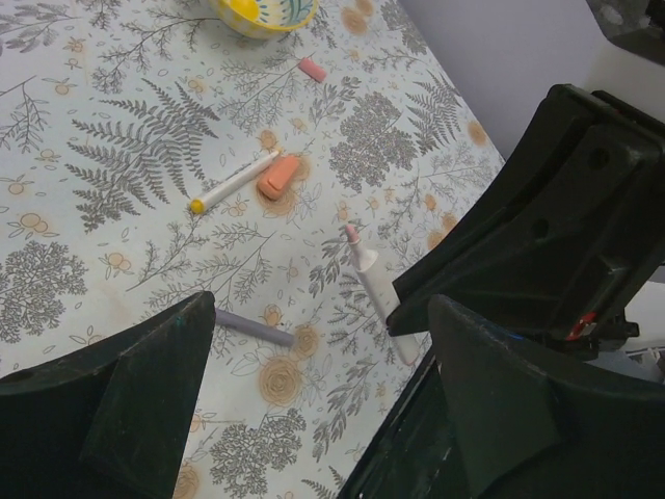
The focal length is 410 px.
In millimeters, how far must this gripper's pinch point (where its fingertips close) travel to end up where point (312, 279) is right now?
241

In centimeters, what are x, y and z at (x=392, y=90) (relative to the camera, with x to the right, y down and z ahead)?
(8.7, -20.8, 52.2)

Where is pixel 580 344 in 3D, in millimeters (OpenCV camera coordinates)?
(126, 45, 198)

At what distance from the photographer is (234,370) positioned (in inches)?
12.97

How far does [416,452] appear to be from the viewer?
406 millimetres

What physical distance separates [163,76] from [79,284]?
195 mm

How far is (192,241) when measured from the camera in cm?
33.7

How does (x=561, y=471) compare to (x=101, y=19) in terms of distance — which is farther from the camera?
(x=101, y=19)

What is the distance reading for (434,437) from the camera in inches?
16.65

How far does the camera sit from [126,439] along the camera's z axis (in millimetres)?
84

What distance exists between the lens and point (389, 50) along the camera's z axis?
538 mm

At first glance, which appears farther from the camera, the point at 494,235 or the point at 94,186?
the point at 94,186

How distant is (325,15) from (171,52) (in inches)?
8.44

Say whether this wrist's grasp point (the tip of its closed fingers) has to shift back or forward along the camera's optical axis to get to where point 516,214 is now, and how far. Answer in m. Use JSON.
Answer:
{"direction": "forward", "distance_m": 0.028}

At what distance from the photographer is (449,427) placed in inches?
17.19

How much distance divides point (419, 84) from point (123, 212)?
1.393ft

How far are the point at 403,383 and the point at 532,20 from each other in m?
0.499

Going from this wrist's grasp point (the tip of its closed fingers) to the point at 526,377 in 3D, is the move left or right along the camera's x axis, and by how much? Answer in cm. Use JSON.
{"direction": "right", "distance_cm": 4.0}

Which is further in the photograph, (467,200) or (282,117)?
(467,200)

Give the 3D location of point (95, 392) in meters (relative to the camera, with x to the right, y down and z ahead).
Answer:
(-0.041, 0.025, 0.073)

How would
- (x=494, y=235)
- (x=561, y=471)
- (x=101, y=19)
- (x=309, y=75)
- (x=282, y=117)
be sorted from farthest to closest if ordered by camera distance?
(x=309, y=75) > (x=282, y=117) > (x=101, y=19) > (x=494, y=235) > (x=561, y=471)

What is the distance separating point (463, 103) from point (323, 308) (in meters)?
0.408

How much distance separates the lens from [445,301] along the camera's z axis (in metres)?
0.131

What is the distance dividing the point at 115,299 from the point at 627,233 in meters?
0.307

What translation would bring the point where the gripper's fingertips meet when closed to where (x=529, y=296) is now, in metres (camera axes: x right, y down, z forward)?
(0.097, 0.002, 0.040)

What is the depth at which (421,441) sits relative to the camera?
1.354 feet

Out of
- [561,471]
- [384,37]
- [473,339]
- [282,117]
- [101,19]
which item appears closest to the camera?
[561,471]
